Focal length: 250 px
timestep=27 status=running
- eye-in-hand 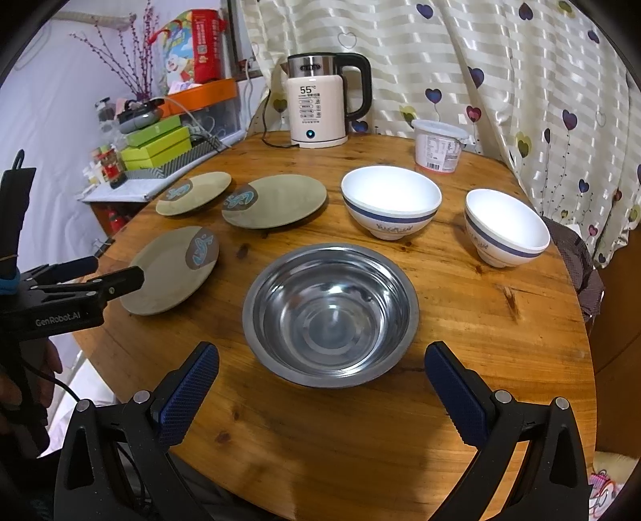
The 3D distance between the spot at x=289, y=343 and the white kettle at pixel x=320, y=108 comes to 0.500 m.
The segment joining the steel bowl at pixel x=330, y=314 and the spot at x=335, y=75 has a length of 0.520 m.
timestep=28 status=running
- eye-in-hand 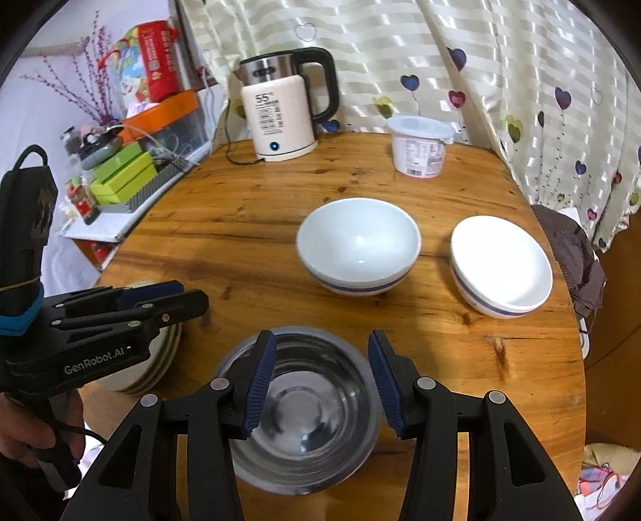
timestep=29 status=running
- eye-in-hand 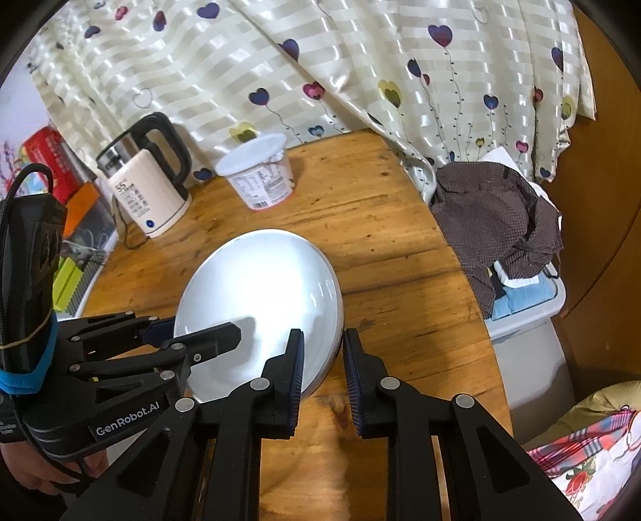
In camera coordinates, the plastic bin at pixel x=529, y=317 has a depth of 0.434 m.
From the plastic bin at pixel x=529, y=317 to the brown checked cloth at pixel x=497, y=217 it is 0.263 m.
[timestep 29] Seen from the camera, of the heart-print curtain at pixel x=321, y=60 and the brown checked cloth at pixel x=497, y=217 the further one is the brown checked cloth.
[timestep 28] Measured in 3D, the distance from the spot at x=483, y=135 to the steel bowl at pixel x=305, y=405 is 0.686 m.
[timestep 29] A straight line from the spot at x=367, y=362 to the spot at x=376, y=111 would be 0.578 m long.
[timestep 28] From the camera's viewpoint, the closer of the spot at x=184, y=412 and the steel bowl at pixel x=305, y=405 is the spot at x=184, y=412.
